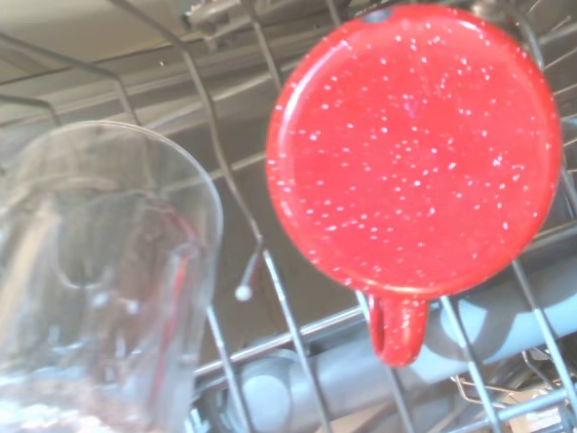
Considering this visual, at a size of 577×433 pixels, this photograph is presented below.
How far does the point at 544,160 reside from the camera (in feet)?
0.508

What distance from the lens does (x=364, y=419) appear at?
0.256 m

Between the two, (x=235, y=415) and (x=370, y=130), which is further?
(x=235, y=415)

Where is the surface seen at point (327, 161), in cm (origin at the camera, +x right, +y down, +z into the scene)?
(1.1, -1.5, 16.0)

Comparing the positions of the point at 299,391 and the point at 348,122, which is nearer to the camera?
the point at 348,122

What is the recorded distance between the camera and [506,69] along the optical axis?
0.502 feet

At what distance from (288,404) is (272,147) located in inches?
5.33

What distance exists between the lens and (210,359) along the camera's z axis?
0.859ft

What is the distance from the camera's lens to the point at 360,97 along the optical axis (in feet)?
0.518

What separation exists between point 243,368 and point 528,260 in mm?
136

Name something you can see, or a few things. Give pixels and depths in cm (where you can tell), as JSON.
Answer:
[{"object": "clear glass", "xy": [94, 286]}, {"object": "red mug", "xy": [414, 150], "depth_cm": 15.9}]

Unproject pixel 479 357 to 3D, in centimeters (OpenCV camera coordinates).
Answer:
(8.0, 5.9, 24.5)

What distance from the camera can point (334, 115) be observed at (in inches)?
6.26

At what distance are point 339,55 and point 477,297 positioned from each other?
0.466ft

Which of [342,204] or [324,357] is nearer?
[342,204]

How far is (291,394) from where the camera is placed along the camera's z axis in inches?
9.99

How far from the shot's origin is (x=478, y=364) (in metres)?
0.243

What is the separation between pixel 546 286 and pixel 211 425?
0.518ft
